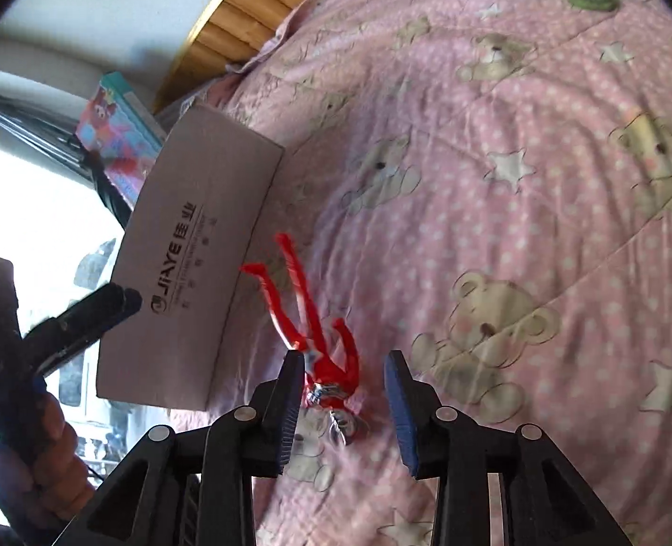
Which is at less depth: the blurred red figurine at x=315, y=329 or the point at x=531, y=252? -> the point at x=531, y=252
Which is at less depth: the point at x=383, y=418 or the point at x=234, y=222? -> the point at x=383, y=418
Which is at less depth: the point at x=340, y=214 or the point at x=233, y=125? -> the point at x=340, y=214
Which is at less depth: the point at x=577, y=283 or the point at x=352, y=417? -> the point at x=577, y=283
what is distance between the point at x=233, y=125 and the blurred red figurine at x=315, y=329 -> around 9.1 inches
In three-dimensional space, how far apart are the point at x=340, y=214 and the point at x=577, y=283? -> around 6.1 inches
